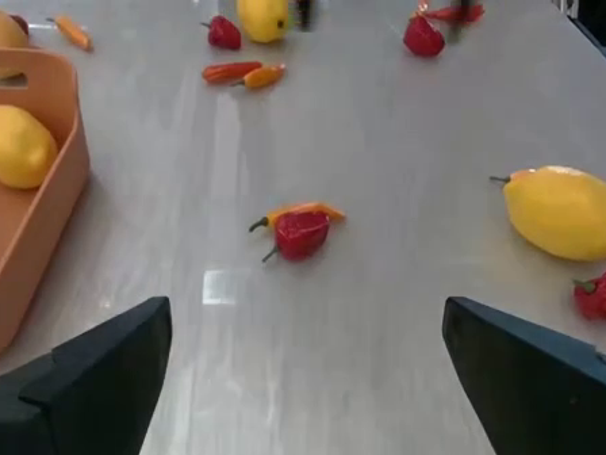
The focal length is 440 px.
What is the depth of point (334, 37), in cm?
44.6
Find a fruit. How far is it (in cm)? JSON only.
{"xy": [10, 141], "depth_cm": 28.0}
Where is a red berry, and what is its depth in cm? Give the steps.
Location: (424, 39)
Edge pixels: (408, 25), (437, 54)
Apparent span = √((437 - 408)² + (54 - 25)²) = 41 px
Physical span ≈ 3.9 cm
Depth = focal length · physical span / apparent span = 440 · 3.9 / 41 = 41.9 cm
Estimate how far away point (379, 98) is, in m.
0.382
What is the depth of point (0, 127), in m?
0.283
